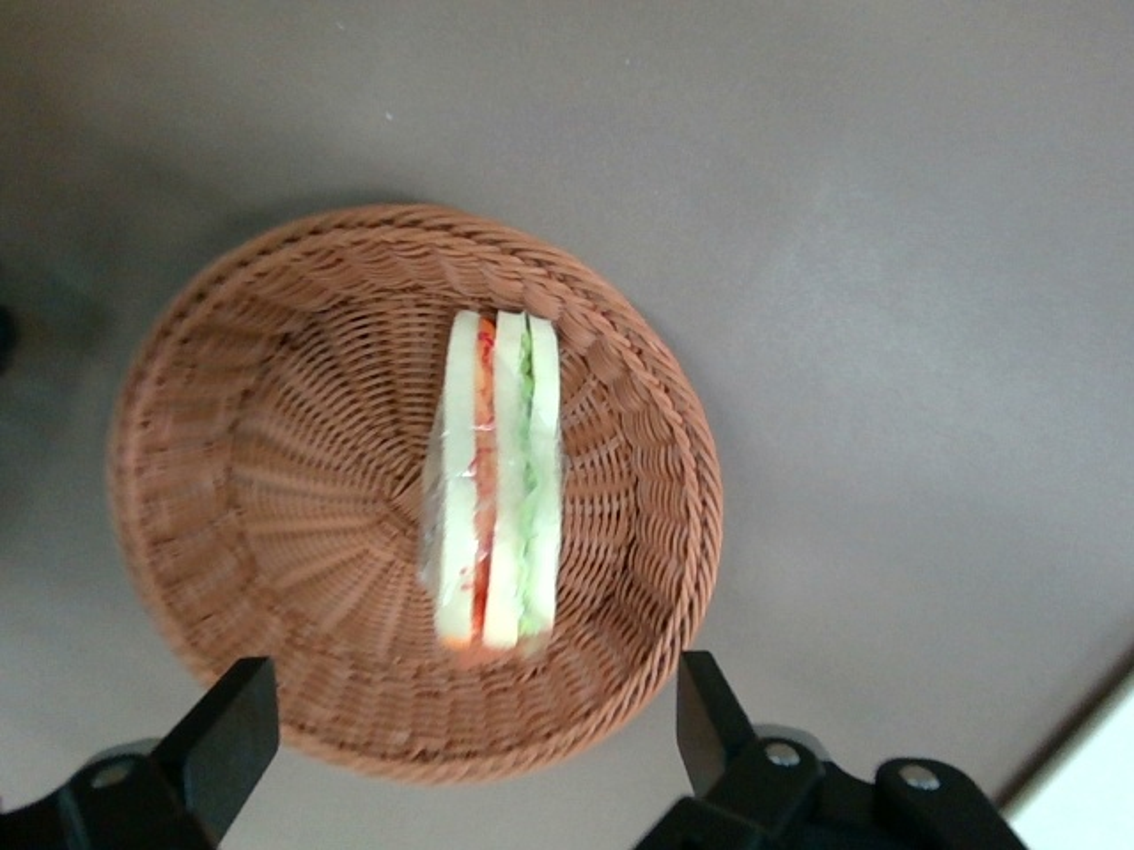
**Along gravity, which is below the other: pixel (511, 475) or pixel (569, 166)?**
pixel (569, 166)

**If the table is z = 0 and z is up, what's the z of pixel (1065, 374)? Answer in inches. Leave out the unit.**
0.0

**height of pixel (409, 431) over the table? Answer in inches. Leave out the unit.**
0.6

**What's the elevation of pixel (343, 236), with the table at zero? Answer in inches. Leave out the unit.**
2.2

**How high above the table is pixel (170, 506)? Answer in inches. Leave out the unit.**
1.4

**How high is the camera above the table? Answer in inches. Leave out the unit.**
13.7

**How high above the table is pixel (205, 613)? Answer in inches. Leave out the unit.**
1.5

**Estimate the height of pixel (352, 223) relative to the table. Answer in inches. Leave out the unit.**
2.1

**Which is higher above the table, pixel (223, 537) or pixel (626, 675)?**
pixel (626, 675)

